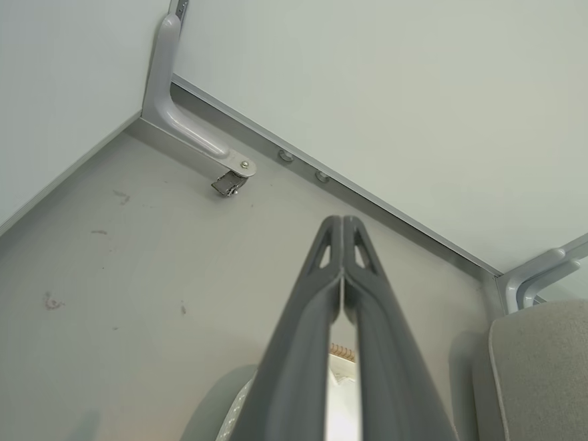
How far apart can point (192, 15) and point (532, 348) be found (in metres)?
0.80

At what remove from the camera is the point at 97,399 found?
15.76 inches

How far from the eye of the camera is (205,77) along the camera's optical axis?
62.0 cm

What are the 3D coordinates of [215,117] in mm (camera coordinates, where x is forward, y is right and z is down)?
(741, -174, -233)

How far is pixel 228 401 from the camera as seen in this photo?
0.46 m

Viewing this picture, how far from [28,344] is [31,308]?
1.69 inches

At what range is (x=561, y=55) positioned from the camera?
0.43 m

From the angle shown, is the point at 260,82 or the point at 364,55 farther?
the point at 260,82

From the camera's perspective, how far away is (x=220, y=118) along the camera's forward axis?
2.446 feet

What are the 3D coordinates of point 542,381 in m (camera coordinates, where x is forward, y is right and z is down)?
(0.466, 0.391, 0.256)

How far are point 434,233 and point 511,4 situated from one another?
496 mm

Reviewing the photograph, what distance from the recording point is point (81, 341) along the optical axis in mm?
425

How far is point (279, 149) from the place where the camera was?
784 mm

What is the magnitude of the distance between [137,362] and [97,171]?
30.8cm

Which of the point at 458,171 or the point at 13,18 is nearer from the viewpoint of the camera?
the point at 13,18

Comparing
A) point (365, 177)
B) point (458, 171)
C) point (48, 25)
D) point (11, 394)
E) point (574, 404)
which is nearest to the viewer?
point (48, 25)

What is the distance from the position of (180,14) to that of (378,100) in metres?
0.35

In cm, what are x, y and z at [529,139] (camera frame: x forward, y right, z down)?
(54.1, 43.4, -15.1)

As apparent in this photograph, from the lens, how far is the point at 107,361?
0.42 meters

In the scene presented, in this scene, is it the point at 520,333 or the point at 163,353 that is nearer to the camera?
the point at 163,353

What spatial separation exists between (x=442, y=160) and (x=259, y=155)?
395 millimetres

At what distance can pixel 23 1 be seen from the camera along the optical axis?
0.782 ft

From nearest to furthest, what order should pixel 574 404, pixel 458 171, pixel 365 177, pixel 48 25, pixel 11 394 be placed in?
pixel 48 25
pixel 11 394
pixel 574 404
pixel 458 171
pixel 365 177
